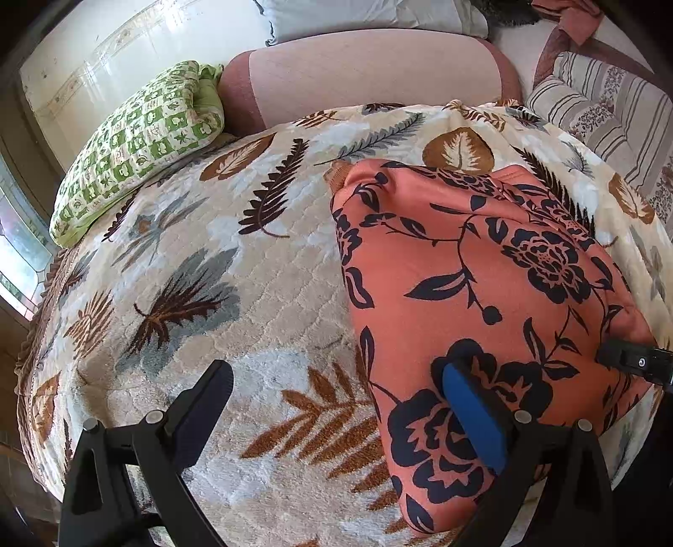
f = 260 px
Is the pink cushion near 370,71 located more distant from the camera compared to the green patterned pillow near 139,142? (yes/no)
yes
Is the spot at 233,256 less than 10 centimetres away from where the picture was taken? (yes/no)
no
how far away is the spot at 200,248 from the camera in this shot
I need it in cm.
26.1 centimetres
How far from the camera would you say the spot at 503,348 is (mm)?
105 millimetres
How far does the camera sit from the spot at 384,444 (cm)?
10.5 centimetres
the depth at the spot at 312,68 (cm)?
40.6 centimetres
